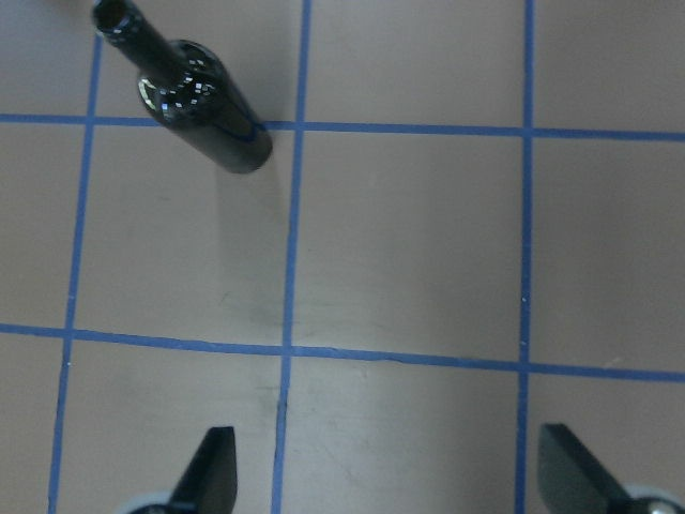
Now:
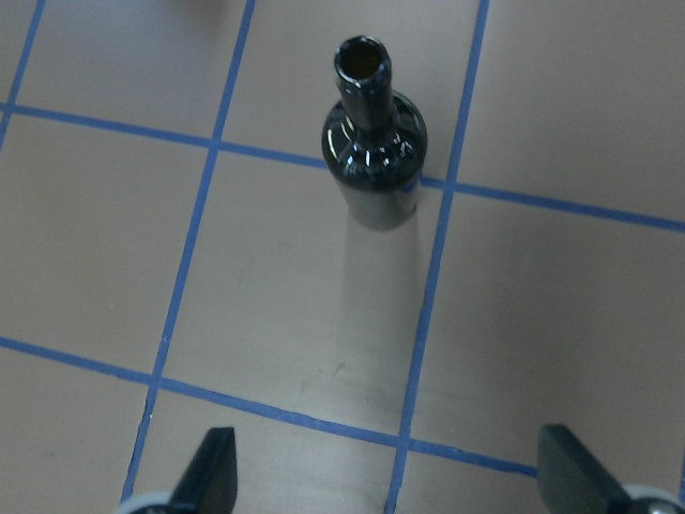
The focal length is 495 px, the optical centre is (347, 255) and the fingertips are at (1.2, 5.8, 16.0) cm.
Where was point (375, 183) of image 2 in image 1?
[193, 120]
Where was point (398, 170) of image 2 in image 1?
[208, 107]
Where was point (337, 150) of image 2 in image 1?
[152, 101]
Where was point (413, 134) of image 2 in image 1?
[212, 77]
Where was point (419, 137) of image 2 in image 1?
[219, 79]
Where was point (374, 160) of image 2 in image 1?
[184, 103]
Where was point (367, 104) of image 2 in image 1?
[138, 49]
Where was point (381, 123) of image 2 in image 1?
[169, 68]
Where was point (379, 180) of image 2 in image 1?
[196, 117]
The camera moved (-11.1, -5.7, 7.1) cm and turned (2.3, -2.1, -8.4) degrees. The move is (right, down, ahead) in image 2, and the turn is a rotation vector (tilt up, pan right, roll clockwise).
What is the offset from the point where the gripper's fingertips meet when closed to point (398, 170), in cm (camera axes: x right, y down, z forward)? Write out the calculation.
Match in image 1: (208, 107)
Lens distortion: small
With the camera's turn undone = (208, 107) rotated by (-2.3, 2.1, 8.4) degrees = (250, 113)
Disparity in x = 250 - 398 = -148 px
Pixels from centre = 250 - 347 = -97 px
Depth = (focal length * move right - pixels from centre * move ahead) / disparity = (495 * (-11.1) - (-97) * 7.1) / (-148) = (-5494.5 - (-688.7)) / (-148) = -4805.8 / (-148) = 32.5 cm
Right of the camera = (x - centre x) * depth / focal length = (398 - 347) * 32.5 / 495 = 3.3 cm
Down from the camera = (y - centre y) * depth / focal length = (170 - 255) * 32.5 / 495 = -5.6 cm
Offset = (right, down, depth) - fingertips = (3.3, -5.6, 32.5) - (1.2, 5.8, 16.0) = (2.1, -11.4, 16.5) cm
Is that point where the fingertips would close? no
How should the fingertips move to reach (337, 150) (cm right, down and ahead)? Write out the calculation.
Match in image 1: (152, 101)
Lens distortion: small
With the camera's turn undone = (152, 101) rotated by (-2.3, 2.1, 8.4) degrees = (197, 100)
Disparity in x = 197 - 337 = -140 px
Pixels from centre = 197 - 347 = -150 px
Depth = (focal length * move right - pixels from centre * move ahead) / disparity = (495 * (-11.1) - (-150) * 7.1) / (-140) = (-5494.5 - (-1065)) / (-140) = -4429.5 / (-140) = 31.6 cm
Right of the camera = (x - centre x) * depth / focal length = (337 - 347) * 31.6 / 495 = -0.6 cm
Down from the camera = (y - centre y) * depth / focal length = (150 - 255) * 31.6 / 495 = -6.7 cm
Offset = (right, down, depth) - fingertips = (-0.6, -6.7, 31.6) - (1.2, 5.8, 16.0) = (-1.8, -12.5, 15.6) cm
Is that point where the fingertips would close? no
